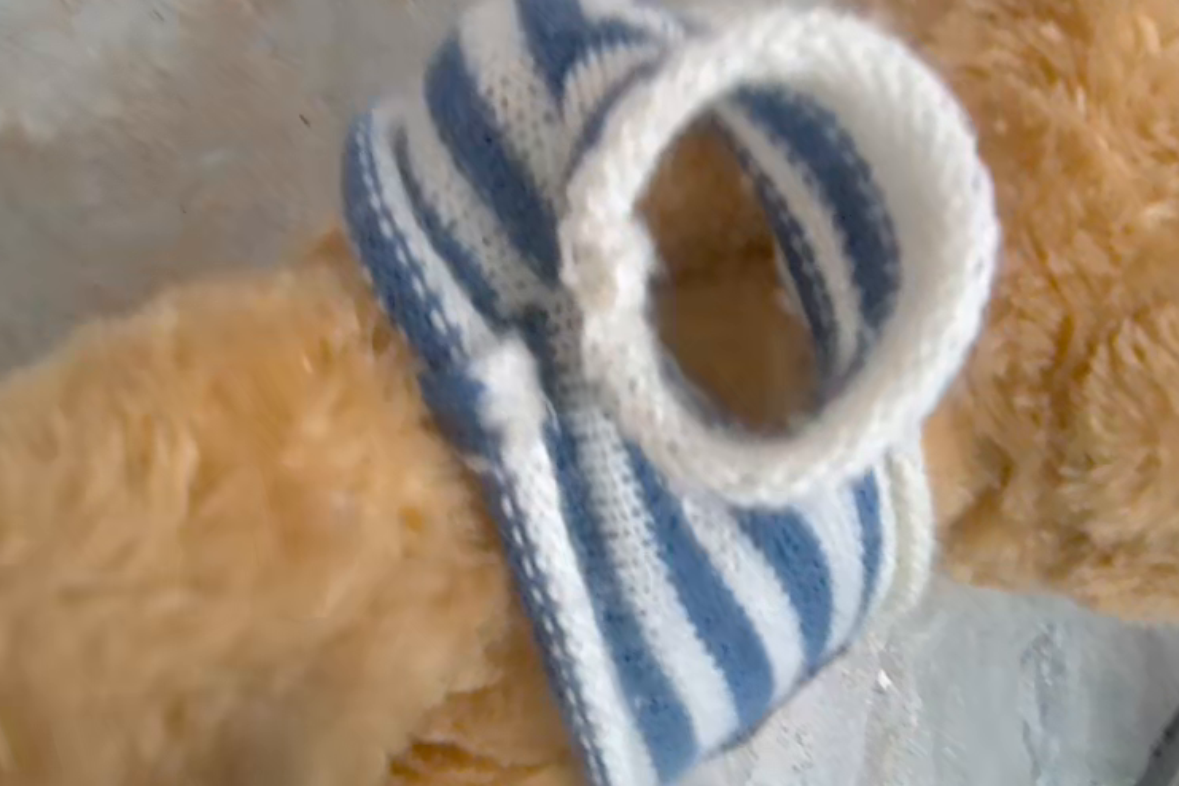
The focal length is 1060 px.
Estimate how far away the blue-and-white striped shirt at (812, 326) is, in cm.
11.4
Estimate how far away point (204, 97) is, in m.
0.22
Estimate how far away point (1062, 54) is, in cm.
15.8
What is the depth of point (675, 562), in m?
0.12
